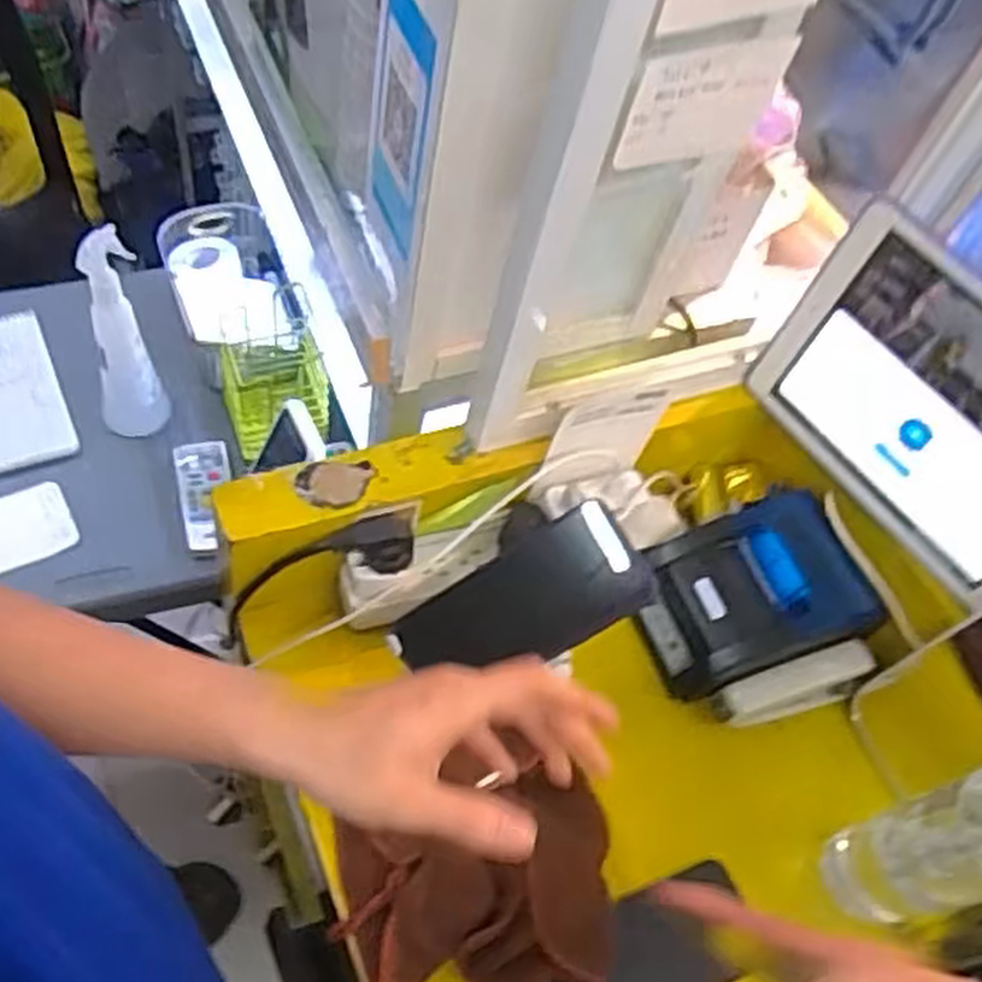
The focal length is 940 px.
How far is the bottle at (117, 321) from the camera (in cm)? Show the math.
Edges: (90, 230), (144, 438)
Real size ≈ 21.2 cm
Size in the image = √((144 − 90)² + (438 − 230)²) = 215 px
Distance from the camera = focal length × real size ÷ size in the image = 940 × 21.2 ÷ 215 = 92.7 cm
